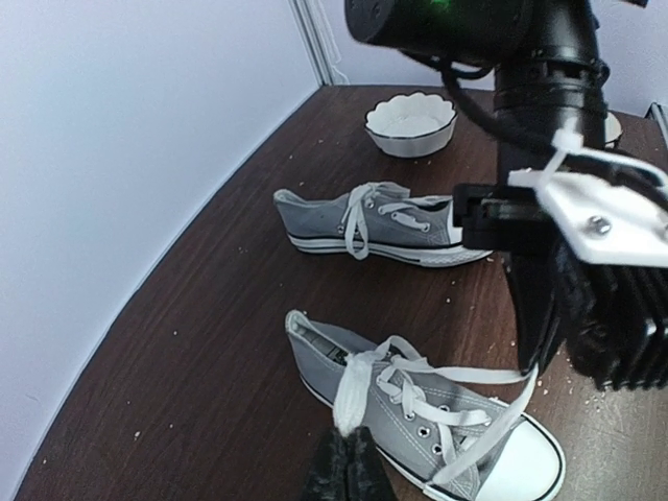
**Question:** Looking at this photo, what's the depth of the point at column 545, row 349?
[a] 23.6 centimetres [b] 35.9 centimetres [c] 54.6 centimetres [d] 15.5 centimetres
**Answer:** [d] 15.5 centimetres

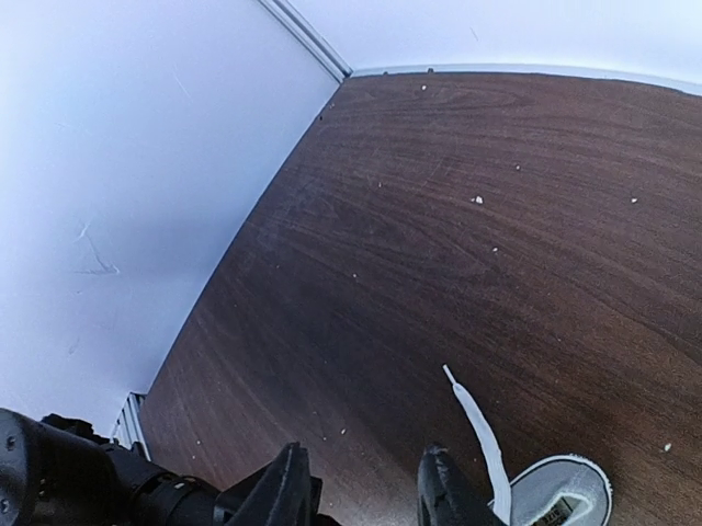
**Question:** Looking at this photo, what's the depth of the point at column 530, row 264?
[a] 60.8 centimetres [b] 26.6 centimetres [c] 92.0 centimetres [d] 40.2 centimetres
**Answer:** [b] 26.6 centimetres

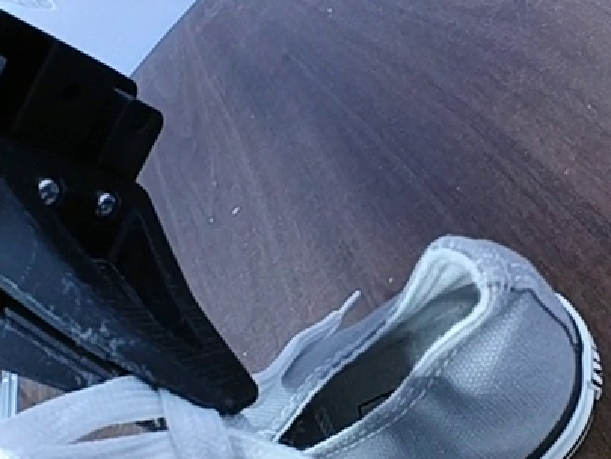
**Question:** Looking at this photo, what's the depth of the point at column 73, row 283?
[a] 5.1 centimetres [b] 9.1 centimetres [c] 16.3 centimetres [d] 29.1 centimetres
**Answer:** [b] 9.1 centimetres

